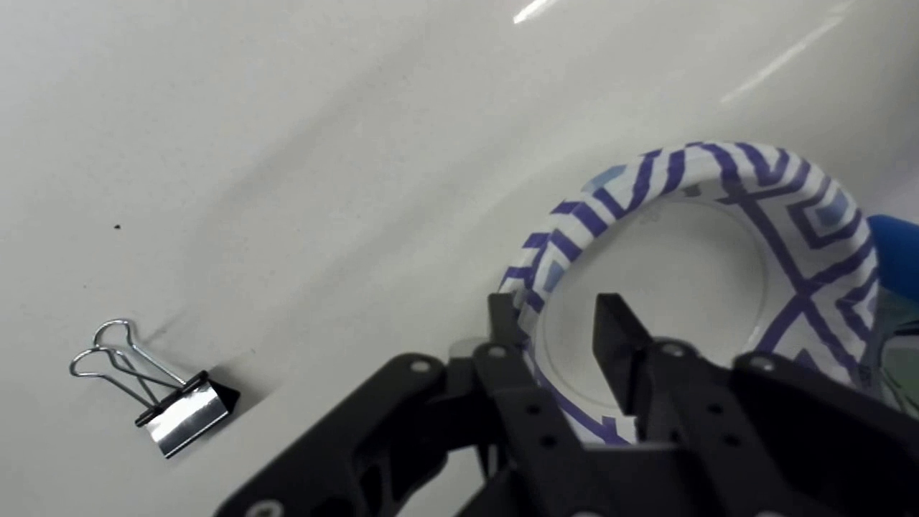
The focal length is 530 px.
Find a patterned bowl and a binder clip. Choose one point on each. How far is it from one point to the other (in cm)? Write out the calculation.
Patterned bowl: pixel (716, 230), depth ≈ 22.3 cm
Binder clip: pixel (180, 415), depth ≈ 20.5 cm
Offset in the image plane ≈ 22.9 cm
Depth offset = 22.3 - 20.5 = 1.8 cm
Distance = sqrt(offset in the image plane^2 + depth offset^2) = sqrt(22.9^2 + 1.8^2) = 23.0 cm
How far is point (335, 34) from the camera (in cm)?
17.5
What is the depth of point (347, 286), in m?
0.208
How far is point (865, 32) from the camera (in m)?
0.206
